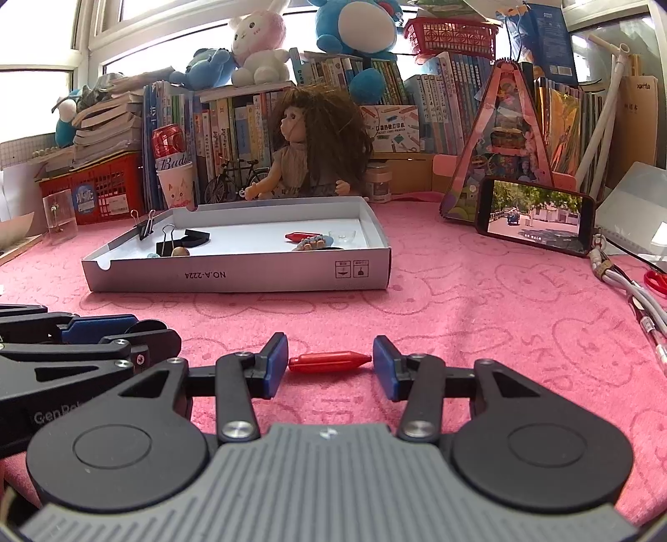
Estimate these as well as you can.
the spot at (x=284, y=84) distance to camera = 55.2 cm.
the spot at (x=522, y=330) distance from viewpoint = 18.5 cm.
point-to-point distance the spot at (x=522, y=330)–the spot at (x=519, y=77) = 33.9 cm.
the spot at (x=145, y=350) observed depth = 13.0 cm.
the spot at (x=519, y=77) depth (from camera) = 30.0 cm.
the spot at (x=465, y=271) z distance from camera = 27.7 cm.
